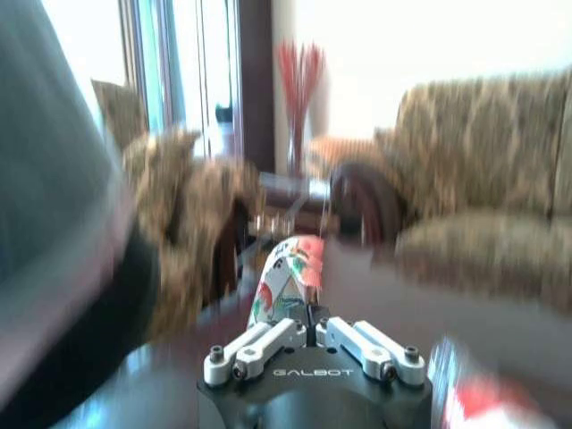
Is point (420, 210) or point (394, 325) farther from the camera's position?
point (420, 210)

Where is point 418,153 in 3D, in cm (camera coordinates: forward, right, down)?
(134.6, 60.1, -22.6)

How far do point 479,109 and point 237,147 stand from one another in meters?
1.677

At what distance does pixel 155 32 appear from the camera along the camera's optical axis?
2890mm

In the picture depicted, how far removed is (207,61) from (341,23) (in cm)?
116.7

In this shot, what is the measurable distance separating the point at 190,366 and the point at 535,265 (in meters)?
1.082

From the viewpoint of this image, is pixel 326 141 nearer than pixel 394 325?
No

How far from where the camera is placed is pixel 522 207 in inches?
55.63

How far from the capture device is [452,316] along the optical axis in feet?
1.700

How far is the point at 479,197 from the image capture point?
151.0 cm

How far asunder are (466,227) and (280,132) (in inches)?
71.12

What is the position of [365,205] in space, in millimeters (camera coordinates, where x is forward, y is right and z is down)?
(1291, 341, -44)

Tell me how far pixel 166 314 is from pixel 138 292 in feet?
1.861

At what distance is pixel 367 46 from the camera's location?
212.7cm

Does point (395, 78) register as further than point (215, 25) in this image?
No

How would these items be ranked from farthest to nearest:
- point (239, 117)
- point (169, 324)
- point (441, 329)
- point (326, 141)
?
1. point (239, 117)
2. point (326, 141)
3. point (169, 324)
4. point (441, 329)

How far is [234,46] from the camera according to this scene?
228.6 centimetres

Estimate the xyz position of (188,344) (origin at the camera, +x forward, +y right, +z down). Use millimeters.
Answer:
(444, -155, 145)

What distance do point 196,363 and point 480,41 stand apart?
6.849ft

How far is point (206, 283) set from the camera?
1017mm

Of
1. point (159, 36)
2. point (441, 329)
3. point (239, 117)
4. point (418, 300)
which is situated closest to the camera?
point (441, 329)

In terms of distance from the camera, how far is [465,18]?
1776 mm

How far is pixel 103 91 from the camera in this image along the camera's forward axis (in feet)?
4.372
